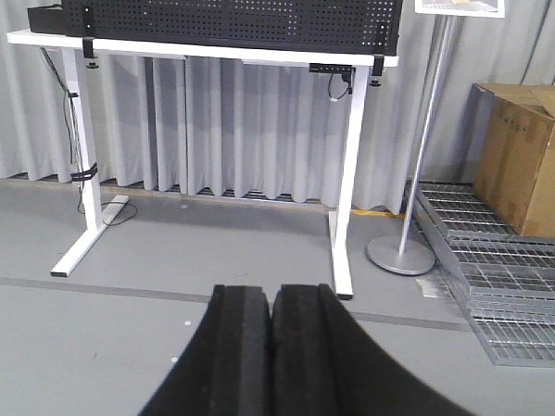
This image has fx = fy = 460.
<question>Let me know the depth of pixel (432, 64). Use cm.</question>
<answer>approximately 200.9 cm</answer>
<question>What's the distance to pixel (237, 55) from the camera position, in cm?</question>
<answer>approximately 134.4 cm</answer>
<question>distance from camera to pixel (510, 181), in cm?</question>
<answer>approximately 181.2 cm</answer>
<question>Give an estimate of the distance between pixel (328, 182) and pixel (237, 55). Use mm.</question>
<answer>approximately 1041 mm</answer>
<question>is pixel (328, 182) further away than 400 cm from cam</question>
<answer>no</answer>
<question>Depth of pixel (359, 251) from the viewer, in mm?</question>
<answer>approximately 1980 mm</answer>
